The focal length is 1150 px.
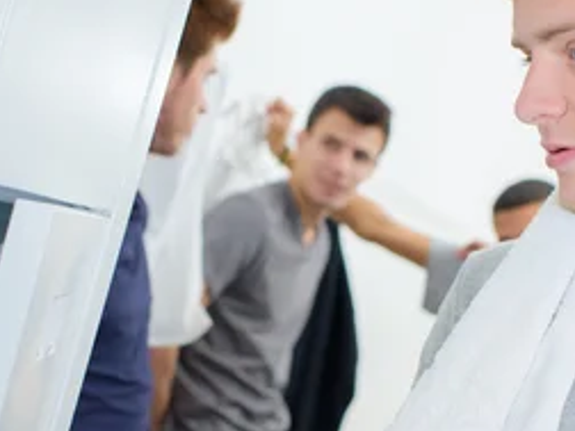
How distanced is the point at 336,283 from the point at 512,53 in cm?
165

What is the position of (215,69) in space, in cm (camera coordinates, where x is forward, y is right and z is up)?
(233, -14, 29)

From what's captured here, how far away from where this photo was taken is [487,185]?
412cm

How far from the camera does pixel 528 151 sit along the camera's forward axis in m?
4.13

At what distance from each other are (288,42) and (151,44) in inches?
76.6

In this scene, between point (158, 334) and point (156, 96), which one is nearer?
point (156, 96)

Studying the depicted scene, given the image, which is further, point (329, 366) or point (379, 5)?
point (379, 5)

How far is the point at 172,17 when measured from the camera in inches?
37.7

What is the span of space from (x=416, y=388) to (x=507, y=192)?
5.96 ft

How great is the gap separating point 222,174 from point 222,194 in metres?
0.05

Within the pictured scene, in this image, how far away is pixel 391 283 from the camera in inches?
148

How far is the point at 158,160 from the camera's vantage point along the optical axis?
2.23 metres

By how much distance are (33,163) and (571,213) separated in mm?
512

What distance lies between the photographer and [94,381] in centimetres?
161

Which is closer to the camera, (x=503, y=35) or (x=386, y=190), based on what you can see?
(x=386, y=190)

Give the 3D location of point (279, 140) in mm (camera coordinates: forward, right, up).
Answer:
(2698, -19, 174)

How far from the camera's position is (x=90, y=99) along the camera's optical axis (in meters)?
0.79

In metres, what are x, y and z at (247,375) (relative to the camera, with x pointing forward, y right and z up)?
(2.46, -0.09, -0.35)

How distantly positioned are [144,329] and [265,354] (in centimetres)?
85

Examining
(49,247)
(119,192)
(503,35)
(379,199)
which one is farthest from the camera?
(503,35)

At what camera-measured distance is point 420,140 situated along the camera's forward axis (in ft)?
12.5

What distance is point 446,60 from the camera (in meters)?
3.93

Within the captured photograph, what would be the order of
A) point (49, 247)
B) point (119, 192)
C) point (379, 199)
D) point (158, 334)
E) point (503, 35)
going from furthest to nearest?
point (503, 35), point (379, 199), point (158, 334), point (119, 192), point (49, 247)
